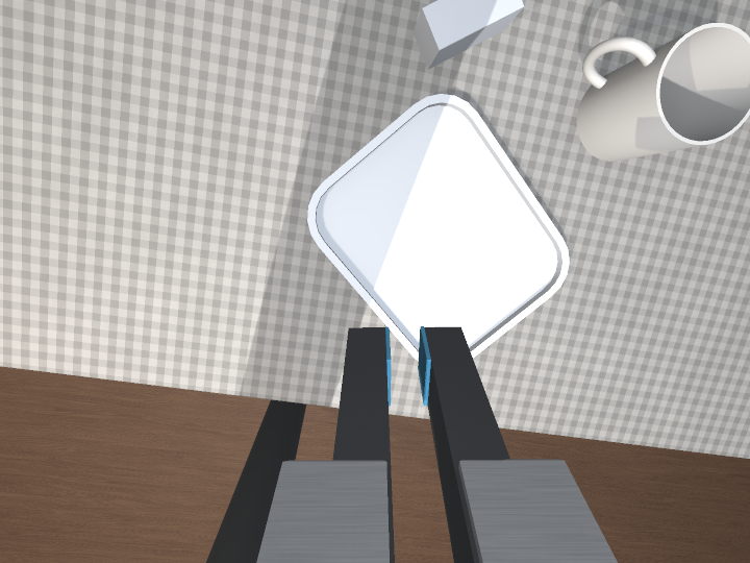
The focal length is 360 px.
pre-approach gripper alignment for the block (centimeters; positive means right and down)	[6, -14]
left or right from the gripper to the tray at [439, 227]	right
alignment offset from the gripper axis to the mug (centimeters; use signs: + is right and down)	[29, -9]
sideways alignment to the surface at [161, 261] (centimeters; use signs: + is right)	-23
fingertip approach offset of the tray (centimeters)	26
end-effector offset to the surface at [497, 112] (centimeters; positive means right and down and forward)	[11, -7, 30]
